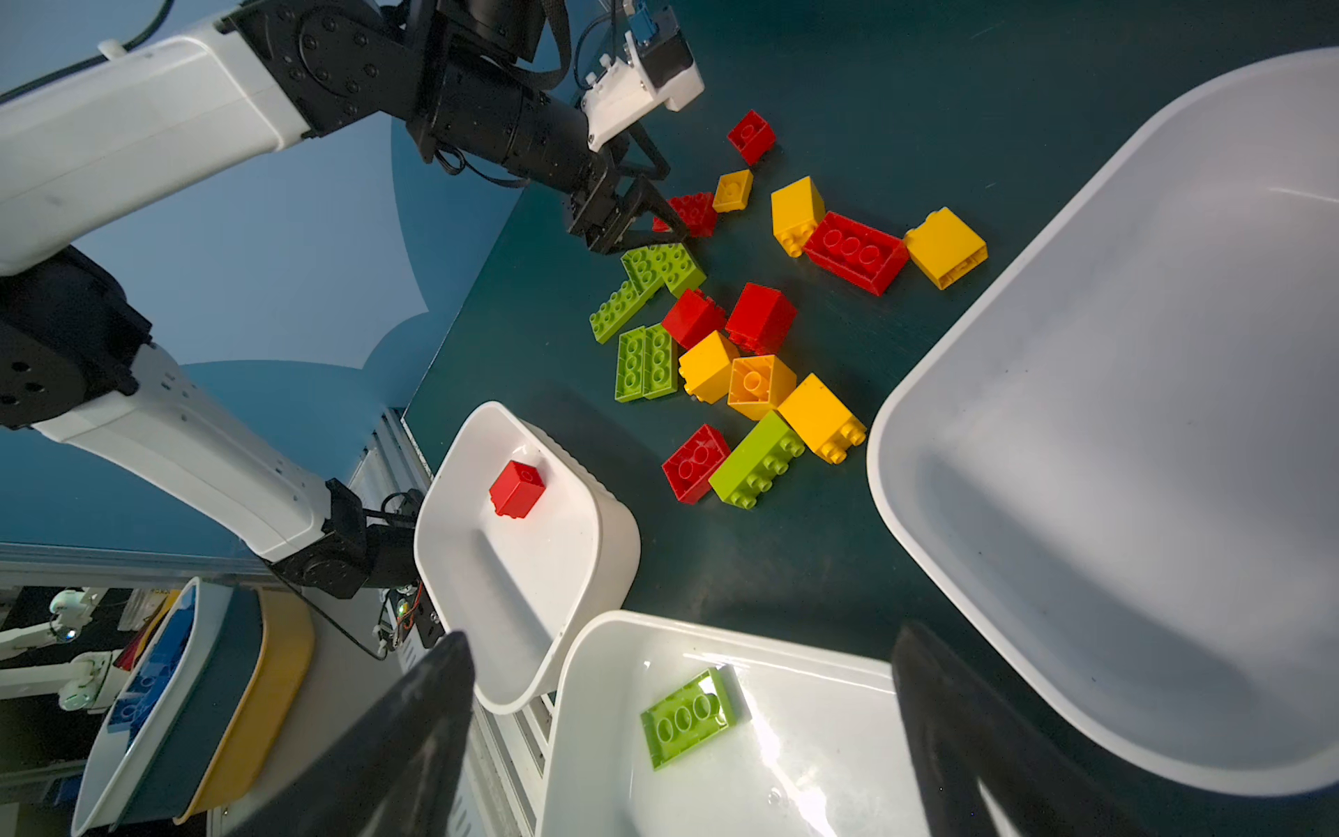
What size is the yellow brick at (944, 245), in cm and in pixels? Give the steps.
Real size: about 4.0 cm
Endpoints: (925, 221), (965, 272)
Size in pixels = sqrt((965 - 925)^2 + (272 - 221)^2) = 65 px
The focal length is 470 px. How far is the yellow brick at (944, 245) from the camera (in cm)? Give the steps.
Depth = focal length * real size / size in pixels = 470 * 4.0 / 65 = 28.9 cm
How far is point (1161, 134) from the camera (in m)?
0.20
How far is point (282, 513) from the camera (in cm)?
40.6
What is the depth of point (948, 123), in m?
0.33
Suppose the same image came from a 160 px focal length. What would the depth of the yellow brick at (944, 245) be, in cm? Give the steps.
Depth = focal length * real size / size in pixels = 160 * 4.0 / 65 = 9.8 cm
